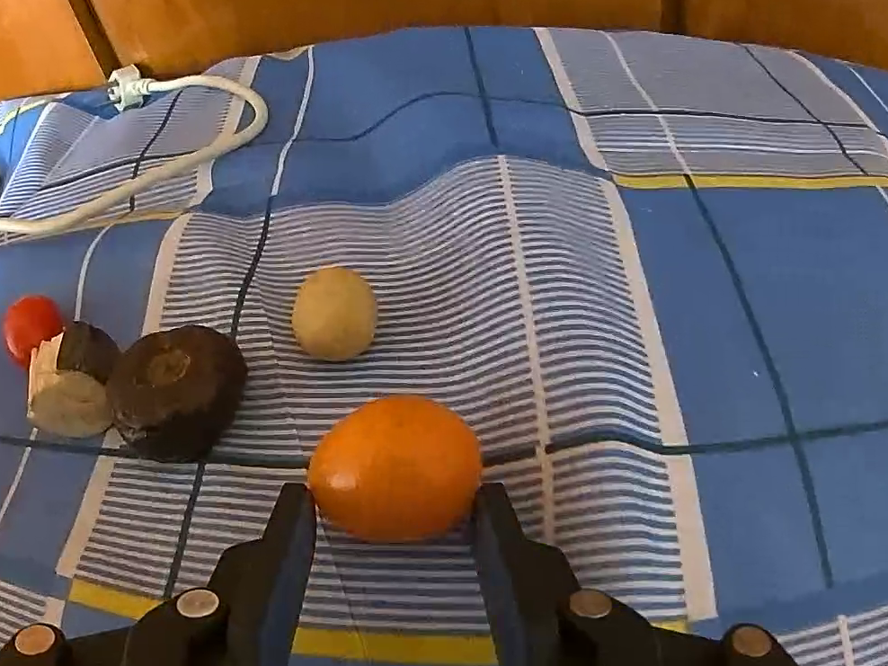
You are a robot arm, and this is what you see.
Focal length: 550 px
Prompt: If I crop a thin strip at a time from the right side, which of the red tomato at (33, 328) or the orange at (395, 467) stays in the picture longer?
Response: the red tomato

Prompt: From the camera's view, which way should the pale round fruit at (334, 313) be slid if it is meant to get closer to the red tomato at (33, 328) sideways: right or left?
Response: left

